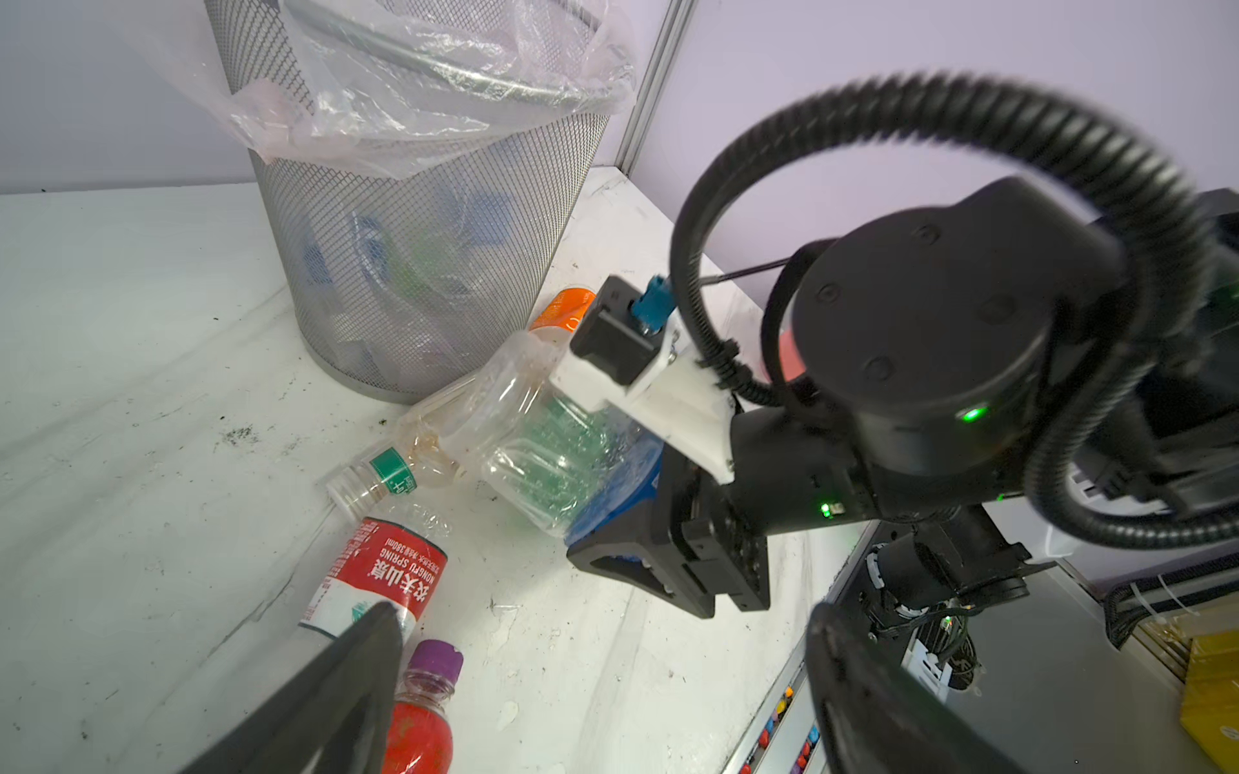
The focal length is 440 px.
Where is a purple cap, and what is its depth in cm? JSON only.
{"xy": [436, 656], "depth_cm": 27.3}
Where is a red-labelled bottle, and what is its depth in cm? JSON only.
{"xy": [419, 734], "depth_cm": 23.5}
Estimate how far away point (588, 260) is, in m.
0.647
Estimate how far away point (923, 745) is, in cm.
6.2
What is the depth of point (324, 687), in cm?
7.0
